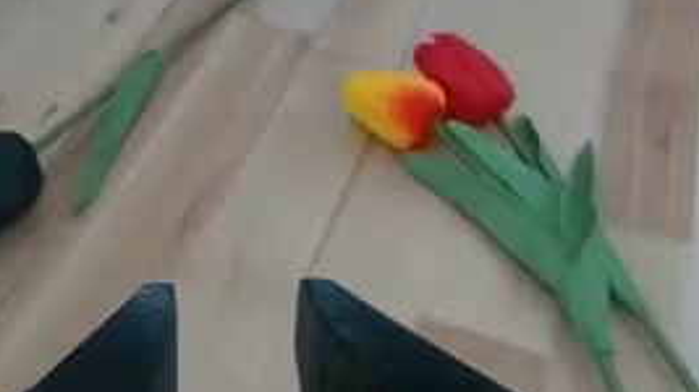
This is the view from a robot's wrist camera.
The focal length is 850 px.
Find the real distance, not the image one, between the spot at (x=551, y=45) and the spot at (x=108, y=27).
a: 0.154 m b: 0.316 m c: 0.220 m
c
What's the depth to the spot at (x=616, y=155)?
a: 2.509 m b: 1.357 m c: 0.397 m d: 0.734 m
c
How far does the spot at (x=695, y=113) lie from the point of view of this shot?
a: 0.423 m b: 1.466 m c: 0.227 m d: 0.787 m
a
If I'm looking through this camera, how far away is the spot at (x=108, y=27)?
a: 0.760 m b: 0.229 m c: 0.417 m
c
distance camera the spot at (x=551, y=45)
a: 0.122 m b: 0.064 m c: 0.446 m d: 0.233 m
c
Give me the depth of the spot at (x=645, y=270).
a: 0.355 m b: 0.244 m c: 0.168 m d: 0.116 m
a
What's the depth of the spot at (x=399, y=335) in this frame?
a: 0.091 m b: 0.246 m c: 0.150 m
a
